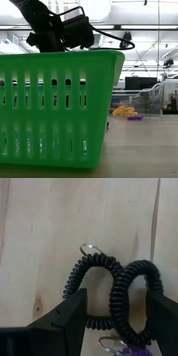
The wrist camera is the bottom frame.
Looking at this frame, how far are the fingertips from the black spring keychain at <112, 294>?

About 4 mm.

